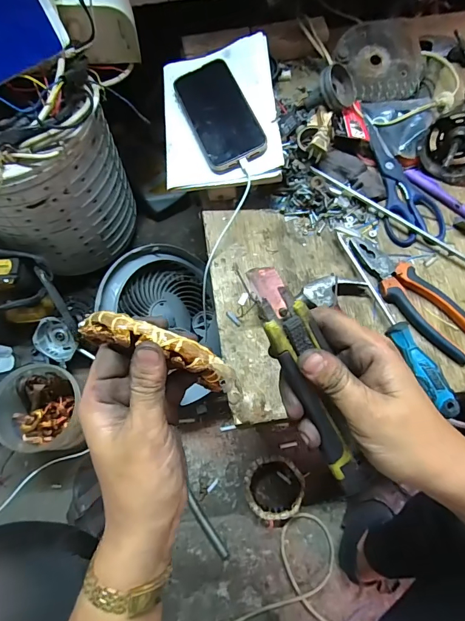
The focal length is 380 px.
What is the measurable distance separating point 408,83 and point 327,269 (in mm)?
322

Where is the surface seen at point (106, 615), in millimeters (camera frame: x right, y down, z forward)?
(-69, 168, 212)

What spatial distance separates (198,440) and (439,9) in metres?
0.962

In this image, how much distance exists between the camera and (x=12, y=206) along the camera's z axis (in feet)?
1.884

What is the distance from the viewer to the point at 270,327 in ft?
0.725

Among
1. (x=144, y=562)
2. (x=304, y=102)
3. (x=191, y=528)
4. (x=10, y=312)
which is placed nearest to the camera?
(x=144, y=562)

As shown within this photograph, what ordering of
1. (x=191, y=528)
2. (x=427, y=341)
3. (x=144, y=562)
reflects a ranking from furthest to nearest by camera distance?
(x=191, y=528), (x=427, y=341), (x=144, y=562)

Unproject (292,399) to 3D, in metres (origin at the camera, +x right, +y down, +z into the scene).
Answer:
(0.037, 0.055, 0.237)

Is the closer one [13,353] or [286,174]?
[286,174]

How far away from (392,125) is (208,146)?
0.873 feet

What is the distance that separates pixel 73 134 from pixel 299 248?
1.162ft

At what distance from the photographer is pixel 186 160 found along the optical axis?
50.8cm

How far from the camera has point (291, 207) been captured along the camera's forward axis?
52.0 centimetres

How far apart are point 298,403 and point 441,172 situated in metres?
0.447

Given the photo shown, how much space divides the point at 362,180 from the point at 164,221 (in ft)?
1.672

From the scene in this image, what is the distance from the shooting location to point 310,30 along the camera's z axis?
1.902 feet

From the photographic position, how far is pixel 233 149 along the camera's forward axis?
0.486 m

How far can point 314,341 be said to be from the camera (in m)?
0.229

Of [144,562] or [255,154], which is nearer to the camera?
[144,562]

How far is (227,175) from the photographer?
49.5cm

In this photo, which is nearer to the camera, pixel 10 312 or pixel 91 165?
pixel 91 165

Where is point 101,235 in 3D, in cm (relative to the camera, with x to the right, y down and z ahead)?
(-25.3, -14.5, 74.2)

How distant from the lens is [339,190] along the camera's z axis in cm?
51.3
